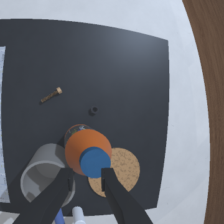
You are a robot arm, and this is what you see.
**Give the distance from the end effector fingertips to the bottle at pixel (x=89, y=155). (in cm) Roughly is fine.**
about 2 cm

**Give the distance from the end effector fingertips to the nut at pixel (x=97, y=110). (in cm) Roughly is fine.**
about 17 cm

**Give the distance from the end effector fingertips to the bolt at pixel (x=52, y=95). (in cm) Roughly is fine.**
about 17 cm

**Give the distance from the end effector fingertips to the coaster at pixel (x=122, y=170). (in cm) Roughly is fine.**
about 19 cm

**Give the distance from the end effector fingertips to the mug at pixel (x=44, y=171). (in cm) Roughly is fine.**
about 17 cm

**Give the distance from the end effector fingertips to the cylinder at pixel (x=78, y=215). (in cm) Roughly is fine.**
about 18 cm

